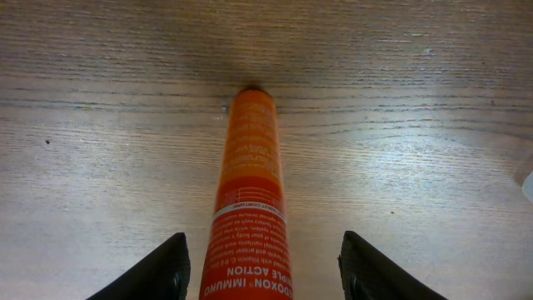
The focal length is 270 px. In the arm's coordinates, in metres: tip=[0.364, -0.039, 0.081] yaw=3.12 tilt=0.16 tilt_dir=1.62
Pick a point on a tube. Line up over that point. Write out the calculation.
Tube: pixel (250, 183)
Going straight down, the gripper lands at: (264, 118)
Gap right in the picture ~ -0.005 m
Gap up in the picture ~ 0.018 m, ignoring height (the point only appears below the landing spot because of the viewpoint)
Picture right, in the arm's axes = (cos(yaw), sin(yaw)) = (cos(3.12), sin(3.12)) = (-1.000, 0.022)
Picture up, in the arm's axes = (-sin(yaw), cos(yaw)) = (-0.022, -1.000)
Move = gap right * picture right + gap up * picture up = -0.005 * (-1.000, 0.022) + 0.018 * (-0.022, -1.000) = (0.005, -0.018) m
Target = tip + move = (0.364, -0.039) + (0.005, -0.018) = (0.369, -0.057) m
Distance to move = sqrt(0.005**2 + (-0.018)**2) = 0.019 m
Lined up before moving (within 0.02 m)? 0.019 < 0.02, so yes
